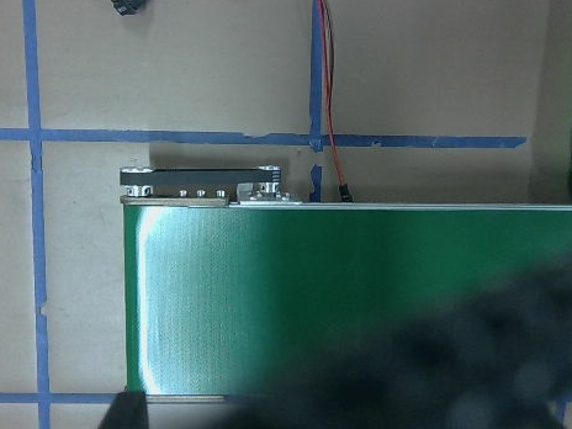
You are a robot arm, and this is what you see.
Can you tell how far the surface at 51,46 is from the camera in inches? Digits only.

18.5

Can you tell how far the surface at 529,68 is from the camera in inches? Digits only.

19.5

Can you tell how far the surface at 63,11 is from the camera in inches? Digits only.

18.3

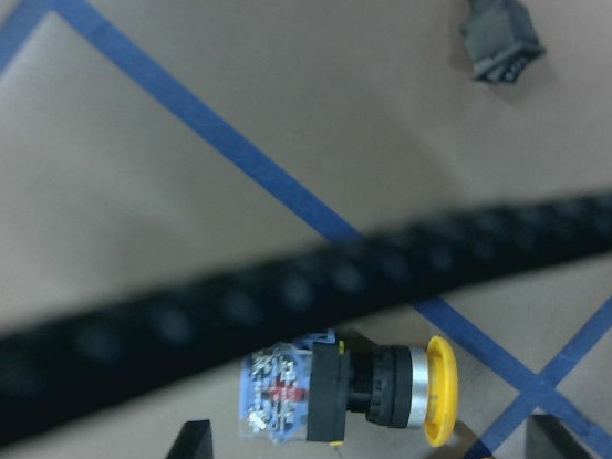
Can you tell how far the surface at 393,185 is from the camera in inches? Digits only.

7.5

Can you tell how far the surface at 395,332 is from the camera in inches? Digits only.

7.9

Can you tell how far the surface at 28,201 is from the camera in inches? Digits only.

7.4

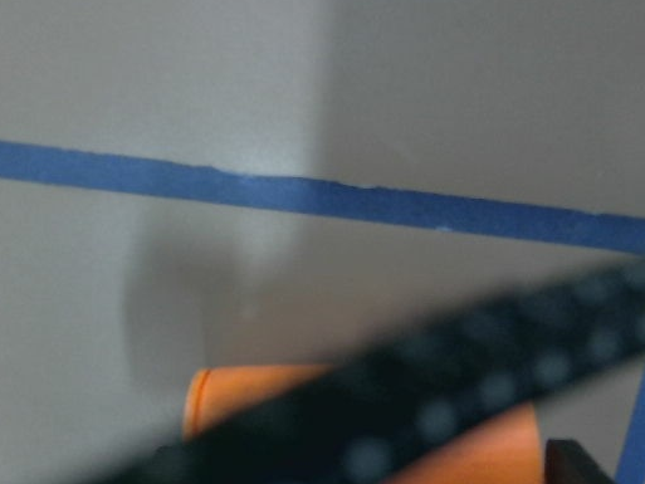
Can you tell how far the surface at 511,155 is from the camera in inches? Digits only.

6.3

Can you tell how far the surface at 43,152 is from the camera in inches? Digits only.

6.2

Can you tell how far the surface at 538,363 is from the camera in inches? Digits only.

6.8

